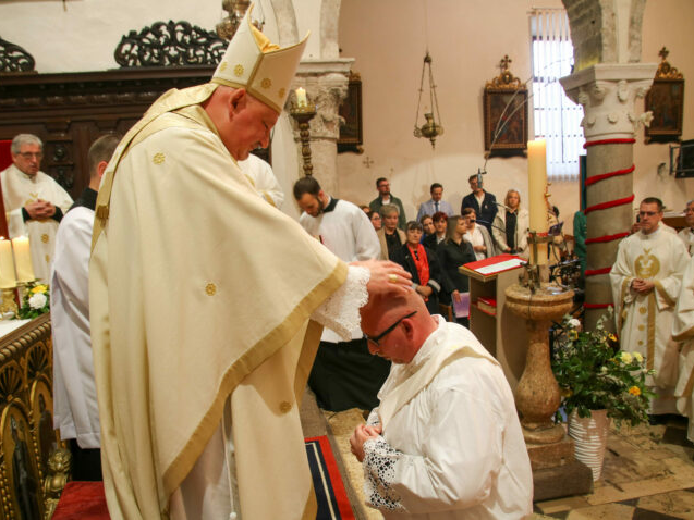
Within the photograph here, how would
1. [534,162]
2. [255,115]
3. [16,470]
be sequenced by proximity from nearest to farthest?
[255,115], [16,470], [534,162]

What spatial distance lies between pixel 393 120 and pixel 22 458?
10065 millimetres

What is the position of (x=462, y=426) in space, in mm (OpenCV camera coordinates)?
(316, 457, 1421)

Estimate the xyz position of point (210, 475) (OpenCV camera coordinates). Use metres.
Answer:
(-0.38, 0.61, 1.47)

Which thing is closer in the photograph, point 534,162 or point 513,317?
point 534,162

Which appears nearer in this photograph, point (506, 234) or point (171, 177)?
point (171, 177)

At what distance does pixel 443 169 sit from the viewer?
37.3 feet

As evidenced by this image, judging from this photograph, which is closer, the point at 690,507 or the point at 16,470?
the point at 16,470

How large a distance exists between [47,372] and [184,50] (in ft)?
13.6

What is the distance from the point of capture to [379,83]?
11.0m

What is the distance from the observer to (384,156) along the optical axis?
11.2 meters

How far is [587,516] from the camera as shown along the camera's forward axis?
322 centimetres

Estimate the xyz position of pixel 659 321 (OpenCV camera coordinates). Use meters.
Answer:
(2.79, 0.55, 4.62)

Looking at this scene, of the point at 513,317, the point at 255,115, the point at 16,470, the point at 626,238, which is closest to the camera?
the point at 255,115

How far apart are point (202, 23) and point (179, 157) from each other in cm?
514

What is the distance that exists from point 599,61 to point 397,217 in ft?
9.94

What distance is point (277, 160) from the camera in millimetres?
5958

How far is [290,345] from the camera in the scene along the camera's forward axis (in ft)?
5.00

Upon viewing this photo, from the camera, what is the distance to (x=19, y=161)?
15.0 feet

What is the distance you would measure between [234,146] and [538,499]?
9.76ft

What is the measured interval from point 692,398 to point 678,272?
4.04 feet

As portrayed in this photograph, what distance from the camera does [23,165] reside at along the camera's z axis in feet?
15.0

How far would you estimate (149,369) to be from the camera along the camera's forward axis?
54.6 inches
